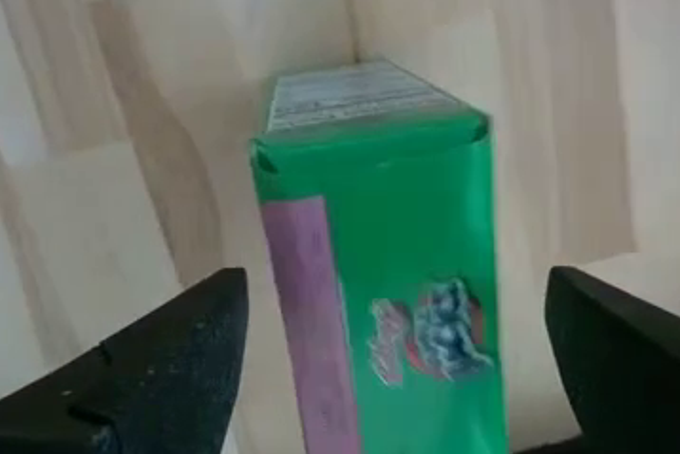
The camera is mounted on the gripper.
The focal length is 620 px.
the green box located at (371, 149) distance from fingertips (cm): 3
